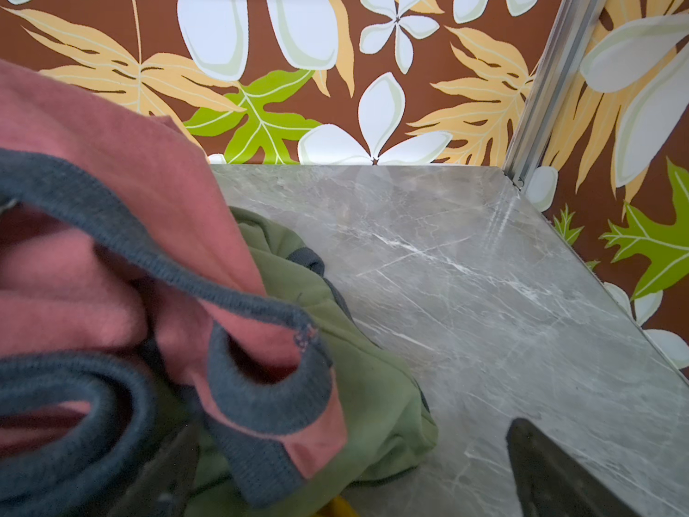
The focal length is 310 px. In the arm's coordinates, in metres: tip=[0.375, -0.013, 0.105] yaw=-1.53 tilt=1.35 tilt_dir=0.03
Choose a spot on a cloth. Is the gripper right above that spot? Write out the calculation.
Cloth: pixel (7, 130)
Spot straight below the gripper: (343, 485)
Gap right in the image ~ -0.093 m
Gap up in the image ~ 0.045 m
Image right, in the arm's axes = (cos(yaw), sin(yaw)) = (cos(-1.53), sin(-1.53)) = (0.041, -0.999)
Image up, in the arm's axes = (-sin(yaw), cos(yaw)) = (0.999, 0.041)
Move = gap right * image right + gap up * image up = -0.093 * (0.041, -0.999) + 0.045 * (0.999, 0.041) = (0.041, 0.095) m
Target = tip + move = (0.375, -0.013) + (0.041, 0.095) = (0.416, 0.082) m
Distance to move = sqrt(0.041**2 + 0.095**2) = 0.103 m
Lined up (within 0.02 m)? 0.103 >= 0.02, so no
